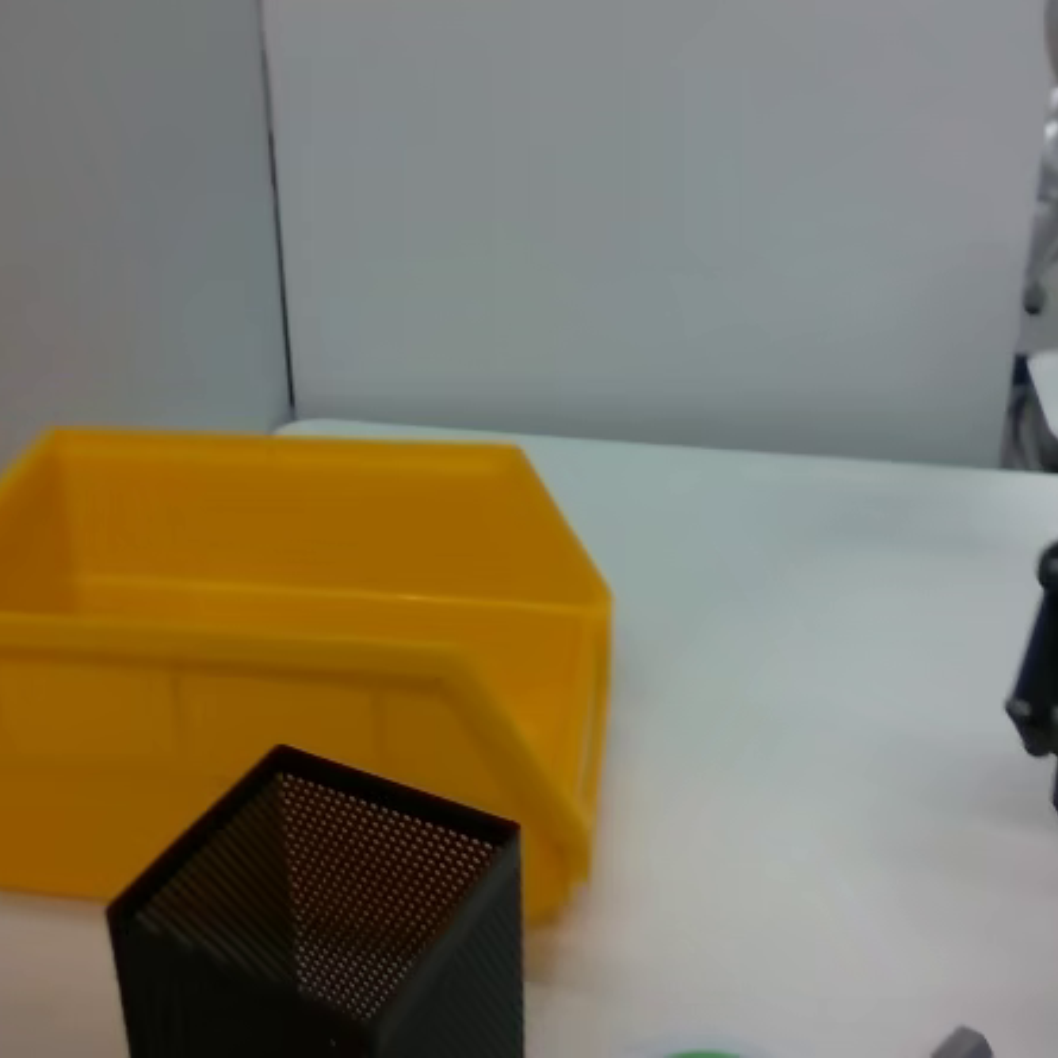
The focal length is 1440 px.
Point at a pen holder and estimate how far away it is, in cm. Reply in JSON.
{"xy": [336, 916], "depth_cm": 38.3}
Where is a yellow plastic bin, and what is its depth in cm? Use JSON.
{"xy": [462, 688], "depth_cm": 40.3}
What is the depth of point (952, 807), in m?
0.510
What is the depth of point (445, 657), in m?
0.397
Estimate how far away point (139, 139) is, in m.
0.659
